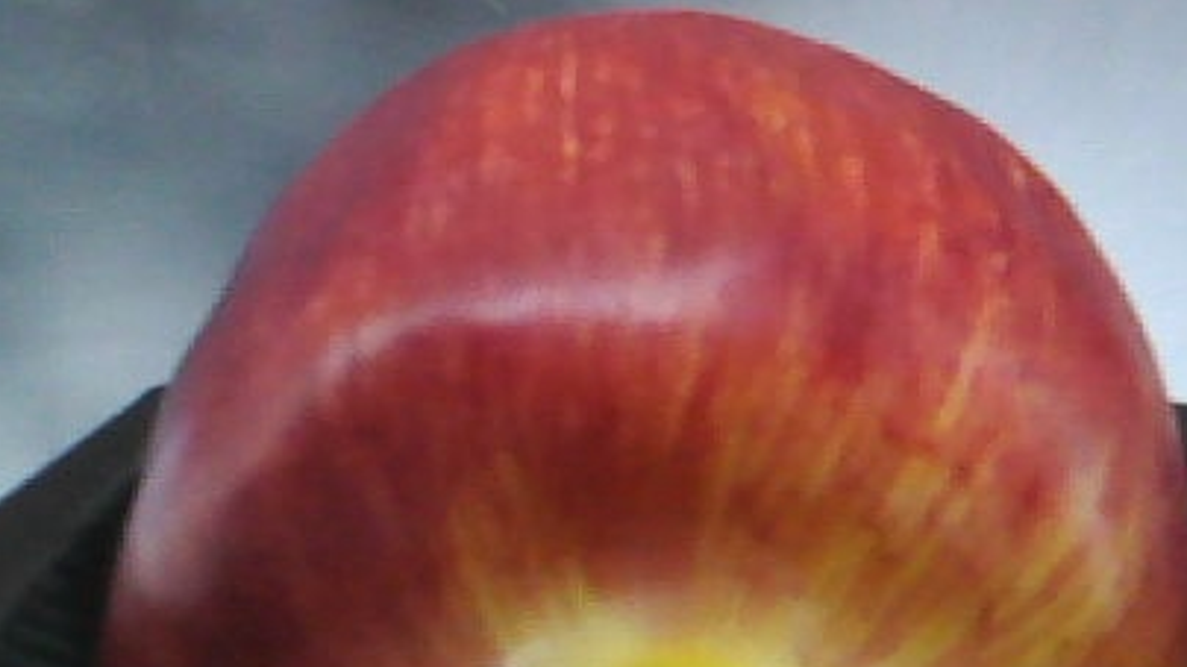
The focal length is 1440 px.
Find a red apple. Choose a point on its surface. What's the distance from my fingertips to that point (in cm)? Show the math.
Where the fingertips would meet: pixel (692, 503), depth ≈ 12.0 cm
Red apple: pixel (665, 492), depth ≈ 7.1 cm
Ahead = object depth − fingertip depth = 7.1 − 12.0 = -4.9 cm
Right of the fingertips ≈ -0.1 cm
Down from the fingertips ≈ -1.3 cm
Total distance = √(ahead² + right² + down²) = √((-4.9)² + (-0.1)² + (-1.3)²) = 5.1 cm
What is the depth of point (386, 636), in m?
0.077
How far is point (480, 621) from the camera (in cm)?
7.1
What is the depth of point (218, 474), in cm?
8.2
